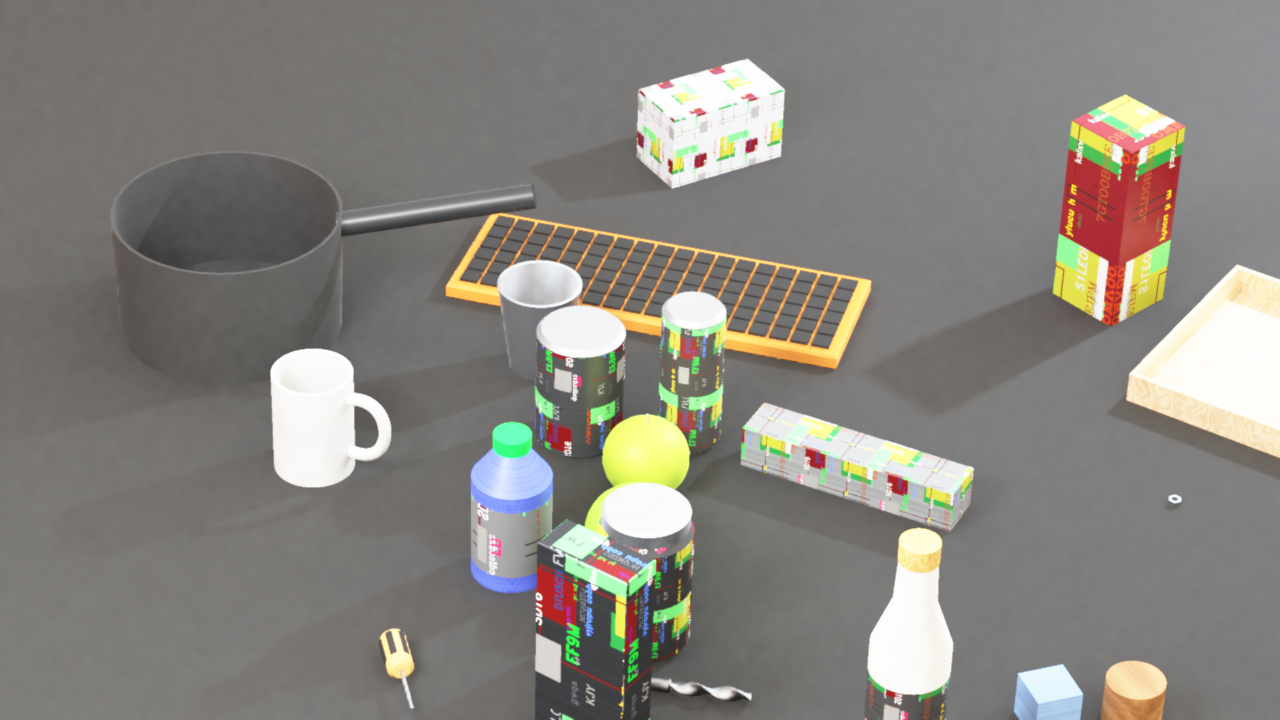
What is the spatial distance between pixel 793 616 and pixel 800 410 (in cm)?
28.3

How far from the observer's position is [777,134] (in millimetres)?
3431

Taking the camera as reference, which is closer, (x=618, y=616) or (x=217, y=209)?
(x=618, y=616)

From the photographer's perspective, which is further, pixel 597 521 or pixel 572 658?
pixel 597 521

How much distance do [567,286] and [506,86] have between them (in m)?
0.47

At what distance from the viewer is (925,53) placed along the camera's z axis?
3.62 m

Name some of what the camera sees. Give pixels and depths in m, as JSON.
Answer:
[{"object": "mug", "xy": [319, 419], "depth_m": 2.958}, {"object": "bottle", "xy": [911, 640], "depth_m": 2.600}]

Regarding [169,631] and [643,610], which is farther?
[169,631]

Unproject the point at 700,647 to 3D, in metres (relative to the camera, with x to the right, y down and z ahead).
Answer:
(0.047, 0.225, 2.837)

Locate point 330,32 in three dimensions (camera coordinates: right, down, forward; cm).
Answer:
(-30.9, -32.7, 362.1)

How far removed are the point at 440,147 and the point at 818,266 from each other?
0.40 m

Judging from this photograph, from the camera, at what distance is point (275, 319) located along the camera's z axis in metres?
3.09

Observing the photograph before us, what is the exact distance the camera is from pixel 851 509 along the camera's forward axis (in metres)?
2.99

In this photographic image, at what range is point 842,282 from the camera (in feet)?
10.63

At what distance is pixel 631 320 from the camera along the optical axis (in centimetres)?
319.0

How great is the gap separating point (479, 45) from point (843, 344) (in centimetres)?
62.8

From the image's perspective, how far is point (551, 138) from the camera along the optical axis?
3.46 metres

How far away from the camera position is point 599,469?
3.03 metres
